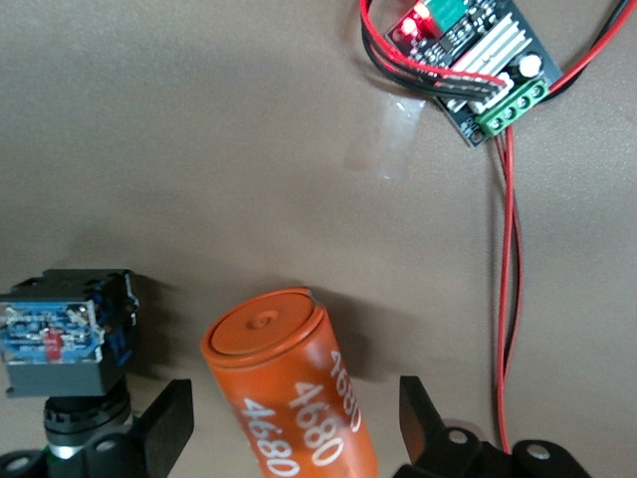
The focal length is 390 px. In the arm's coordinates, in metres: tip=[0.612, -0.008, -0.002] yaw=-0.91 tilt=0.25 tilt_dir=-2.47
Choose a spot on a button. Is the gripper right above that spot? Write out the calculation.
Button: pixel (60, 334)
Where the gripper would land: (297, 389)
Gap right in the image ≈ -0.080 m
Gap up in the image ≈ 0.042 m
Image right, in the arm's axes = (cos(yaw), sin(yaw)) = (cos(-0.91), sin(-0.91)) = (0.614, -0.790)
Image up, in the arm's axes = (-sin(yaw), cos(yaw)) = (0.790, 0.614)
Move = gap right × image right + gap up × image up = -0.080 × (0.614, -0.790) + 0.042 × (0.790, 0.614) = (-0.016, 0.089) m
Target = tip + move = (0.612, -0.008) + (-0.016, 0.089) = (0.596, 0.081) m
Length of the move = √((-0.016)² + 0.089²) = 0.090 m
Lined up (within 0.02 m)? 0.090 ≥ 0.02, so no
